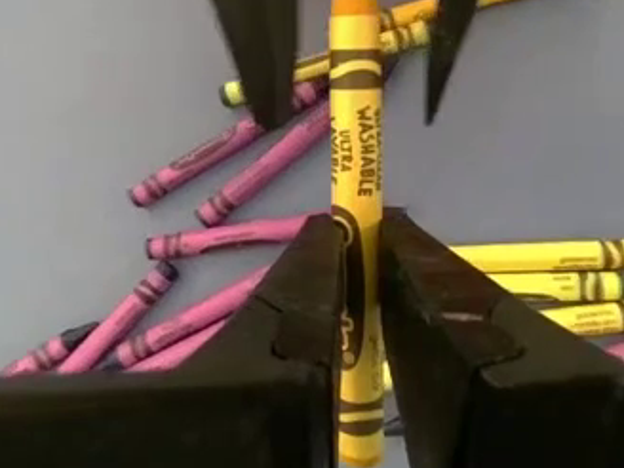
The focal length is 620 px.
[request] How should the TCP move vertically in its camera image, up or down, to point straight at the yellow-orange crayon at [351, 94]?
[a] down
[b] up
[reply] [b] up
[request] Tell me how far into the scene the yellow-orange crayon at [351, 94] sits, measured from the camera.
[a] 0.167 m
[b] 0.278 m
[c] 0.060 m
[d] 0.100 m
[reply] [d] 0.100 m
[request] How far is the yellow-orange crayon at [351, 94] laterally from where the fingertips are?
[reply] 0.002 m left.
